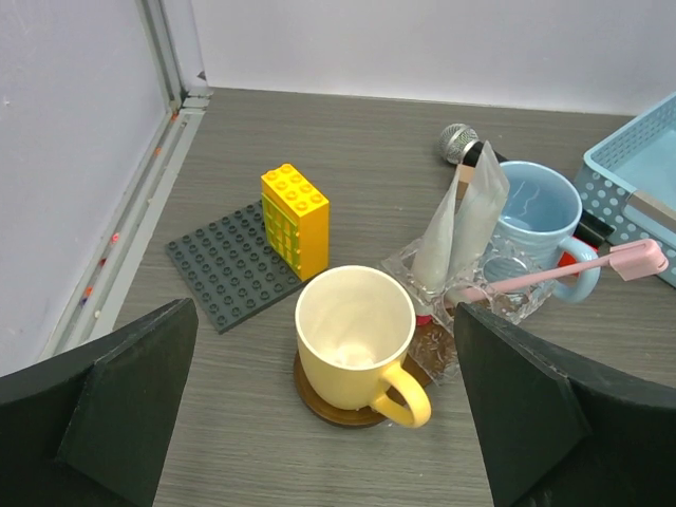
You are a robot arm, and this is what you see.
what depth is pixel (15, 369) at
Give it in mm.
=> Approximately 429 millimetres.
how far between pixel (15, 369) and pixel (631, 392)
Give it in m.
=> Approximately 0.512 metres.
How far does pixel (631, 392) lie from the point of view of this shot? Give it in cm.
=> Approximately 7.4 centimetres.
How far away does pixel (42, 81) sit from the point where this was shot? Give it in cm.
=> Approximately 43.6 centimetres.
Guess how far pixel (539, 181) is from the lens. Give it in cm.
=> Approximately 43.2 centimetres.
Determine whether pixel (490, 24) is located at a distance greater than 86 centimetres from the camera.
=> No.
